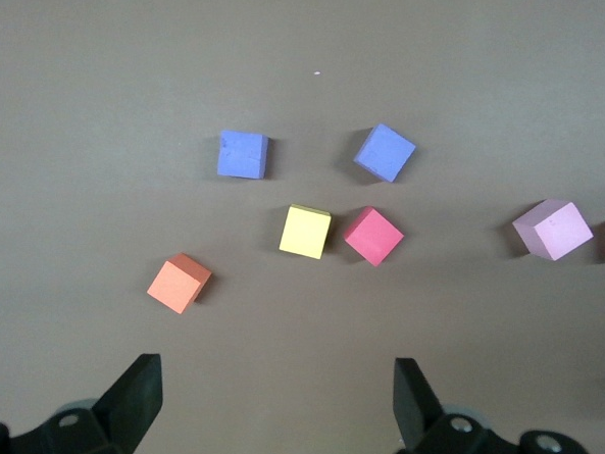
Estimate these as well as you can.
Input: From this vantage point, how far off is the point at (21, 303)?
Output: Its depth is about 0.652 meters.
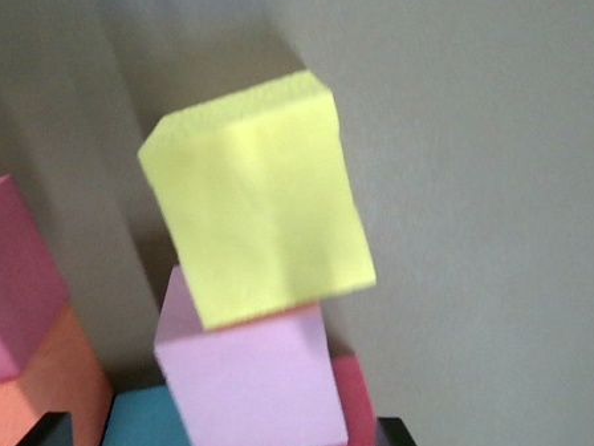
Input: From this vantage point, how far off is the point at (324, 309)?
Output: Its depth is about 0.241 meters.
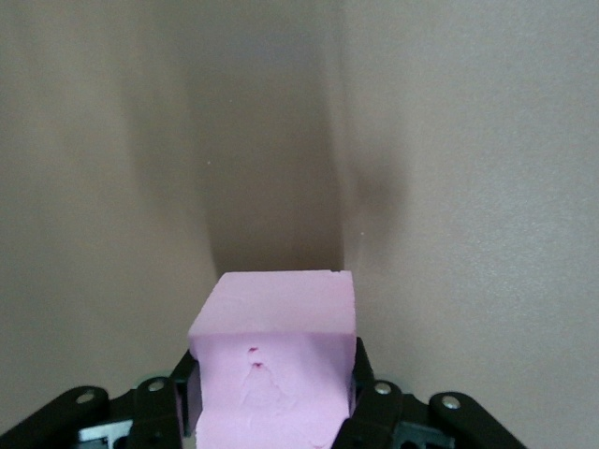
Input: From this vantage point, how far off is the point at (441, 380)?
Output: Its depth is about 0.200 meters.
